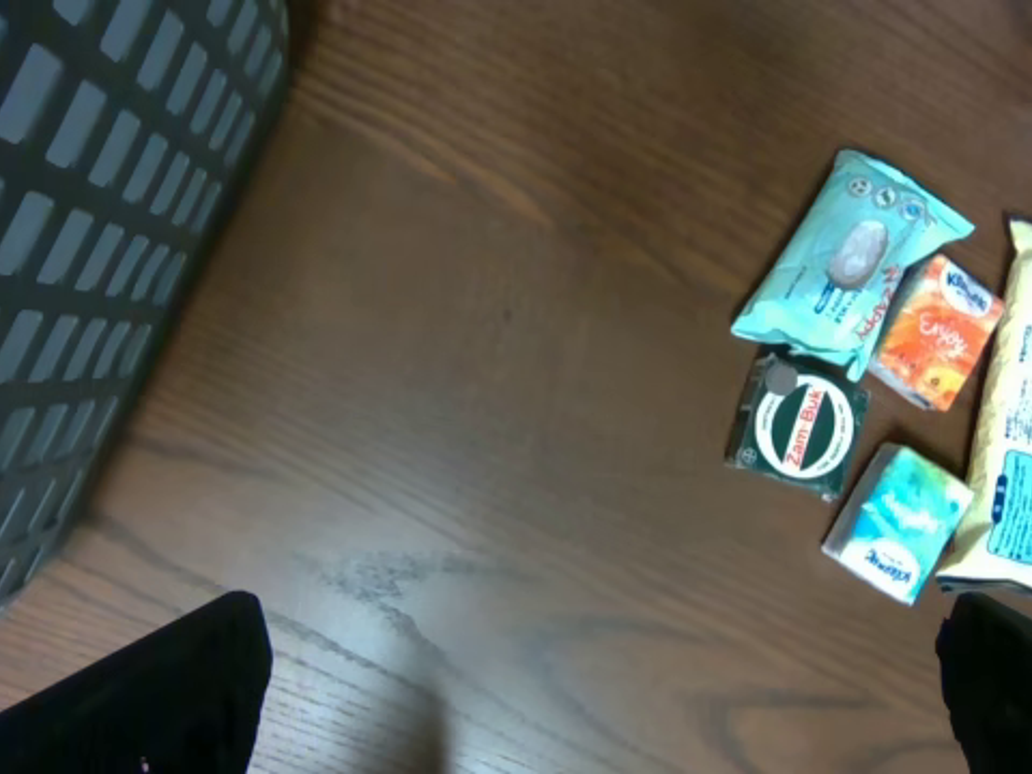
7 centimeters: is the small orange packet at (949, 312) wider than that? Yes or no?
No.
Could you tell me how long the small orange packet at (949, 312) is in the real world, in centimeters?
7.4 centimeters, roughly.
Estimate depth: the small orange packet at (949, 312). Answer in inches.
I'd estimate 15.0 inches.
